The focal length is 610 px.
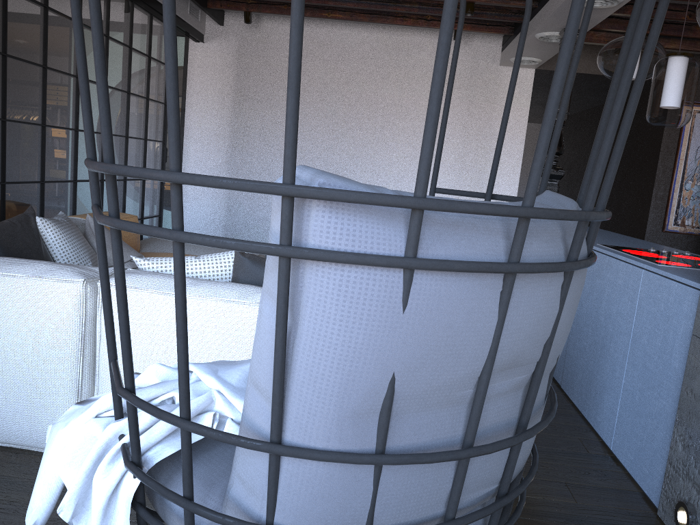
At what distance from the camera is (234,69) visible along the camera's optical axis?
23.0 ft

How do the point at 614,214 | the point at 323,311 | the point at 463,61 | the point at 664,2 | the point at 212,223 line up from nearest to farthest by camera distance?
the point at 323,311 → the point at 664,2 → the point at 463,61 → the point at 212,223 → the point at 614,214

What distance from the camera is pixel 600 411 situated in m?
2.81

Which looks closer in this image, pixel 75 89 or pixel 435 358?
pixel 435 358

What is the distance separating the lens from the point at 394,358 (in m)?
0.60

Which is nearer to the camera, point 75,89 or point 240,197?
point 75,89

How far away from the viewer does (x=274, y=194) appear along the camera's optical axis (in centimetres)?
55

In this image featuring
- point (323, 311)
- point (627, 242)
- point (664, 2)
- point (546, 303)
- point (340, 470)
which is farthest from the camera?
point (627, 242)

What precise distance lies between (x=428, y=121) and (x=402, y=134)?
661cm

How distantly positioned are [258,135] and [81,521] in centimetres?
660

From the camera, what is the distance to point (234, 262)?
7.67ft

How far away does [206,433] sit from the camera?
2.10 feet

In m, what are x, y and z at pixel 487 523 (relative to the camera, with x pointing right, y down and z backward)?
(0.19, 0.35, -0.83)

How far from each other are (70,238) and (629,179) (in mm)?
6756

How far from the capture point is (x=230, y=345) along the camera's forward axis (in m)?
2.03

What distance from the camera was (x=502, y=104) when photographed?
270 inches

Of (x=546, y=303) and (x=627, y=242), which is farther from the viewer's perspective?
(x=627, y=242)

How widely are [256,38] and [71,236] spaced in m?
4.58

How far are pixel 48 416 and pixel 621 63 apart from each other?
2076 millimetres

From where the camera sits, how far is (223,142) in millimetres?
7133

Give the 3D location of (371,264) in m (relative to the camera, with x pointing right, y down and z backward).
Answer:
(0.02, 0.00, -0.56)

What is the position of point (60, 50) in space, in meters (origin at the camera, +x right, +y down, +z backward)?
(-1.97, -1.47, -4.13)

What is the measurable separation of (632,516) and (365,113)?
557 cm
